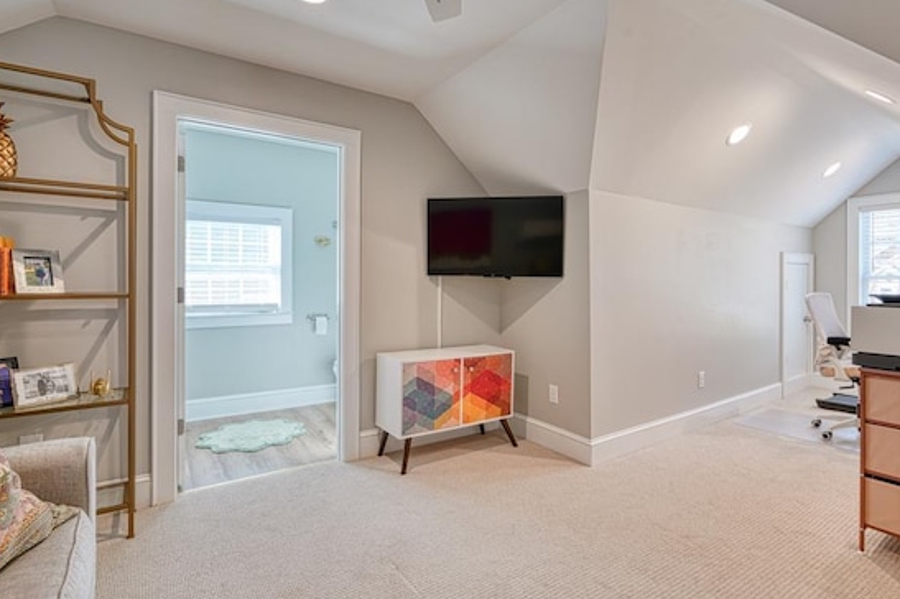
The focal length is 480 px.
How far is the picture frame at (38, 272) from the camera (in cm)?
223.0
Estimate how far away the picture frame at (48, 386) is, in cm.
226.3
